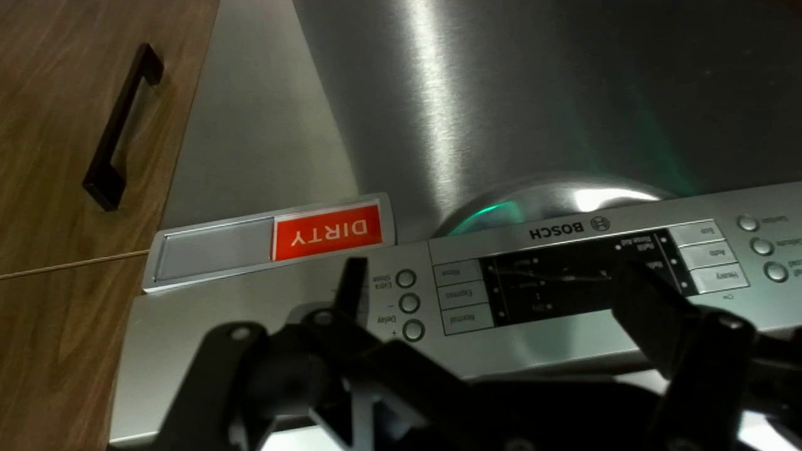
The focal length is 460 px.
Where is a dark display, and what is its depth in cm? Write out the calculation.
Location: (547, 282)
Edge pixels: (582, 241), (593, 310)
Apparent size = √((593 - 582)² + (310 - 241)²) = 70 px
Real size ≈ 4.4 cm
Distance = focal length × real size / apparent size = 460 × 4.4 / 70 = 28.9 cm
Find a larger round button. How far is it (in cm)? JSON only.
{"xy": [413, 329], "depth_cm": 27.1}
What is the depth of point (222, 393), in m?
0.09
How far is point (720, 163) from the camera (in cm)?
33.4
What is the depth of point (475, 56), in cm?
44.9
